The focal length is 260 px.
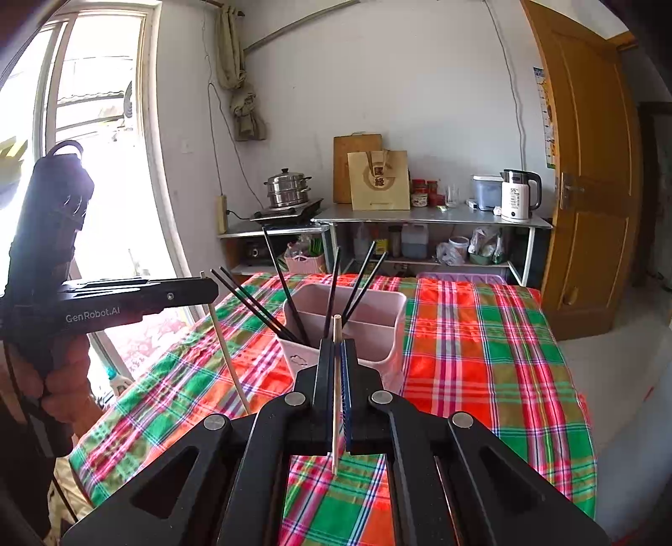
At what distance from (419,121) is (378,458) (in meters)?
1.59

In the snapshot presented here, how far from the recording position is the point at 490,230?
4.097 ft

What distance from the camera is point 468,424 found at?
0.201ft

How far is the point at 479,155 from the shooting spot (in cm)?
121.4

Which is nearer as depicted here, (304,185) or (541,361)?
(541,361)

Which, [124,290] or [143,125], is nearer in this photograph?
[124,290]

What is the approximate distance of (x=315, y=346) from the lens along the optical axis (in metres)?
0.35

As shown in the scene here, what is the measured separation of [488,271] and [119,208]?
8.038 feet

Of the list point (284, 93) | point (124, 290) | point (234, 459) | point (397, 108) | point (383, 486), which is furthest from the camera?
point (284, 93)

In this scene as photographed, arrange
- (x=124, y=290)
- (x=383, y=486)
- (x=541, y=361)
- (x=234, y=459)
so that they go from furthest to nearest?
1. (x=541, y=361)
2. (x=383, y=486)
3. (x=124, y=290)
4. (x=234, y=459)

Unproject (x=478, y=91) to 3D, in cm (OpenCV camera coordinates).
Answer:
(84.5, -111.7, 102.2)

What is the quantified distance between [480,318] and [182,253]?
1.42 meters

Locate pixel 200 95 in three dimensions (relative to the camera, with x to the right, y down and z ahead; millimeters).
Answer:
(-806, -1126, 1098)

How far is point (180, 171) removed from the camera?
3.771 feet

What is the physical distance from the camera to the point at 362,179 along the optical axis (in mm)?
1264

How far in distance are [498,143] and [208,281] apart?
1.65 m

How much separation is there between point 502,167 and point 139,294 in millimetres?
1691

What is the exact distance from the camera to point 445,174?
4.402 feet

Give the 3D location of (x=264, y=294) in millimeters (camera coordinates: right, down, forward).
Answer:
(-177, 32, 646)

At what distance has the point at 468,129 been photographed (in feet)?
3.82

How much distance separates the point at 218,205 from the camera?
1415mm

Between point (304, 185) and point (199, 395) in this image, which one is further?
point (304, 185)

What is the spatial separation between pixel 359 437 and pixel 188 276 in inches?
60.21
